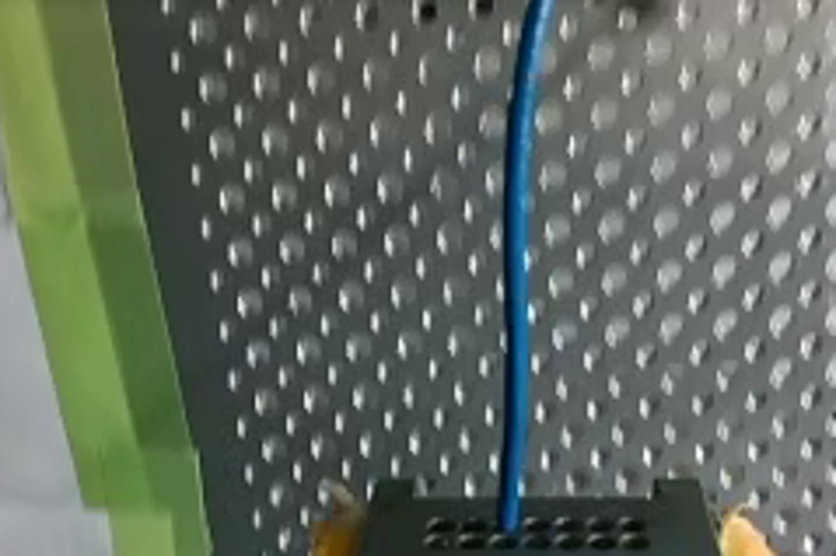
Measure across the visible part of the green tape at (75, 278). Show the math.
Physical size ≈ 4.9 cm
Edge pixels: (55, 378), (171, 353)
Apparent size = √((171 − 55)² + (378 − 353)²) = 119 px
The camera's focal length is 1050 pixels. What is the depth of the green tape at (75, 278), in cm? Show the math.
Distance from the camera = focal length × physical size ÷ apparent size = 1050 × 4.9 ÷ 119 = 43.2 cm
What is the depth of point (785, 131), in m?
0.367
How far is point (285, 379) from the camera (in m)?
0.412
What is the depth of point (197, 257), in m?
0.400
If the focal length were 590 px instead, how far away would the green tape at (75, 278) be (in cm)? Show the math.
Distance from the camera = focal length × physical size ÷ apparent size = 590 × 4.9 ÷ 119 = 24.3 cm
